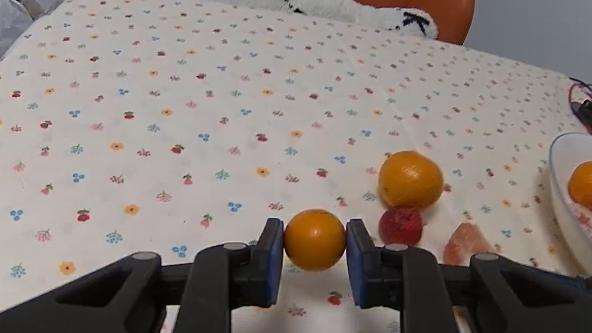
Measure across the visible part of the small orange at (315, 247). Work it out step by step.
Physical span ~ 2.3 cm
Edges: (315, 209), (315, 271)
Span in the image = 271 - 209 = 62 px
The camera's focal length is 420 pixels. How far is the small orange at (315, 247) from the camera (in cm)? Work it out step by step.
Depth = focal length * physical span / span in the image = 420 * 2.3 / 62 = 15.6 cm
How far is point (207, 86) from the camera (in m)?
0.296
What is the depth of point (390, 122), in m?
0.322
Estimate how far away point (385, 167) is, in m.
0.235
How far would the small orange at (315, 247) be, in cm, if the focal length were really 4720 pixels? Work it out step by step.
Depth = focal length * physical span / span in the image = 4720 * 2.3 / 62 = 175.1 cm
